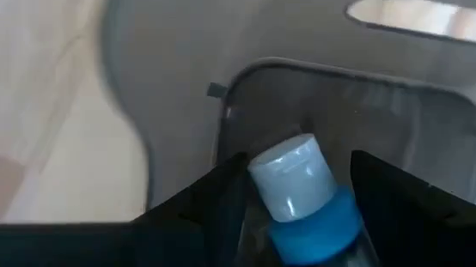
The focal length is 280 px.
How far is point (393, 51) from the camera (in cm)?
12.5
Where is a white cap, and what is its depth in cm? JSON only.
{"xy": [288, 169], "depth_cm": 9.4}
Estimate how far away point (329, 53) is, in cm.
12.3
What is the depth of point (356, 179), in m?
0.099
